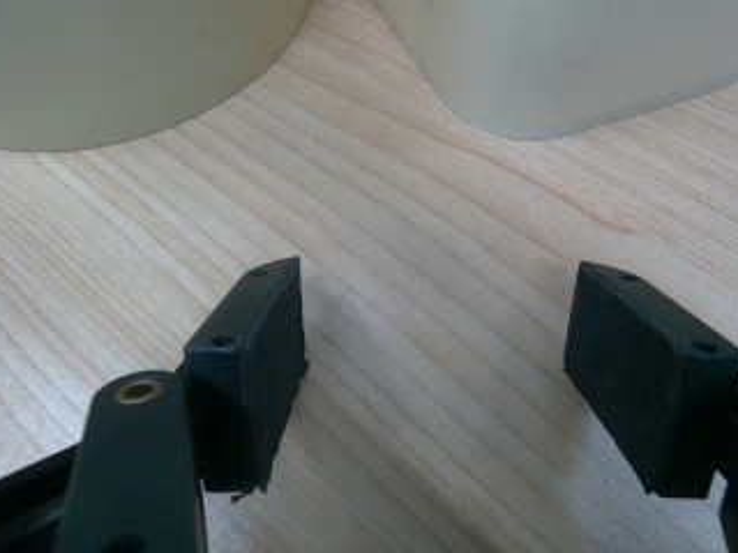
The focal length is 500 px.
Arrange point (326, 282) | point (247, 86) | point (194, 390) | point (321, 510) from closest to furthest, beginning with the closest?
point (194, 390) < point (321, 510) < point (326, 282) < point (247, 86)

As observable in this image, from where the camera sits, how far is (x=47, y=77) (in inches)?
4.52

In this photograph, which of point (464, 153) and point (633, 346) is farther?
point (464, 153)

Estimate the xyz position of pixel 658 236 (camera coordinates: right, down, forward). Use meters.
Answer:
(0.071, -0.010, 0.119)

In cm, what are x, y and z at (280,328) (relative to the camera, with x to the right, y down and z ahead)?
(-1.4, 0.8, 8.1)

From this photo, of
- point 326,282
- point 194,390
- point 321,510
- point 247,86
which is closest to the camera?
point 194,390

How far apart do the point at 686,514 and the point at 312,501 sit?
0.071 metres

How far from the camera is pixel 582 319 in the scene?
3.40 inches

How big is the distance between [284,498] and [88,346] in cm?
5.5

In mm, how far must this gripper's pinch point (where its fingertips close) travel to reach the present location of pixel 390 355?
14

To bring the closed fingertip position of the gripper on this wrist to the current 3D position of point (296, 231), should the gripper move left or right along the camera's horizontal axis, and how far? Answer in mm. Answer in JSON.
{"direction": "left", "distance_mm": 30}

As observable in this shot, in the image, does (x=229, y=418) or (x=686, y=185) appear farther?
(x=686, y=185)

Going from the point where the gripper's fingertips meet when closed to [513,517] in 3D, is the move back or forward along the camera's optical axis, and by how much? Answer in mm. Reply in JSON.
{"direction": "back", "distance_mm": 19}

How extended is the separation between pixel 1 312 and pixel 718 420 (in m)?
0.140

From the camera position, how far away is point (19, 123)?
127 mm

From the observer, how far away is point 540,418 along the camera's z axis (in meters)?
0.101

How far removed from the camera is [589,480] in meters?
0.095

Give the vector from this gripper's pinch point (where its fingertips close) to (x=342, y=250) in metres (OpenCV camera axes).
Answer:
(-0.019, -0.013, 0.008)

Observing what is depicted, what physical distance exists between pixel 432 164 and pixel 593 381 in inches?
2.76

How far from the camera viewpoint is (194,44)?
12.4cm

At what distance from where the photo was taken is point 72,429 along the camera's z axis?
0.339ft

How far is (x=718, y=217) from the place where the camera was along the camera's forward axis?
12.1 cm

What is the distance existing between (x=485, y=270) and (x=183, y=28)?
9.1 cm

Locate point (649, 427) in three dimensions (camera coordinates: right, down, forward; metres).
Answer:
(0.040, 0.021, 0.069)

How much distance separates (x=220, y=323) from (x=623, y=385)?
6.1 cm

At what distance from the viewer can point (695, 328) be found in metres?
0.068
